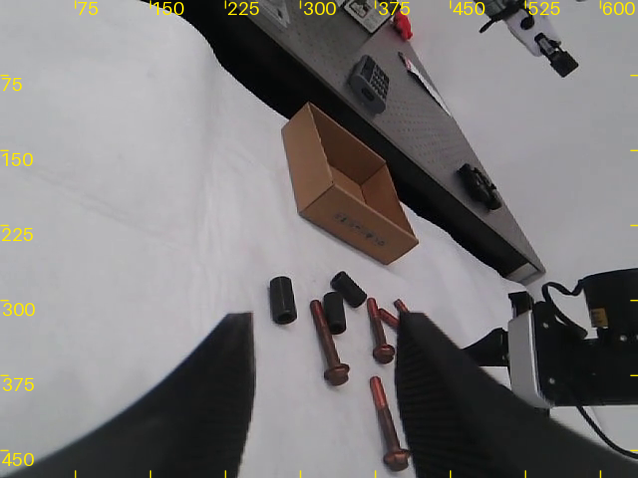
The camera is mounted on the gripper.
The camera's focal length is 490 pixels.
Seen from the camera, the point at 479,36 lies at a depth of 145 cm.
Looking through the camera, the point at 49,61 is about 34 cm away.
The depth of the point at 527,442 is 7 cm.
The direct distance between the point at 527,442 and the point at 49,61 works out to 38 cm.
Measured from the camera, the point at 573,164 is 104 cm away.
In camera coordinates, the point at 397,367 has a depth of 12 cm.
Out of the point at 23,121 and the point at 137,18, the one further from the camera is the point at 137,18.
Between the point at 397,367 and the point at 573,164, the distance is 107 cm.
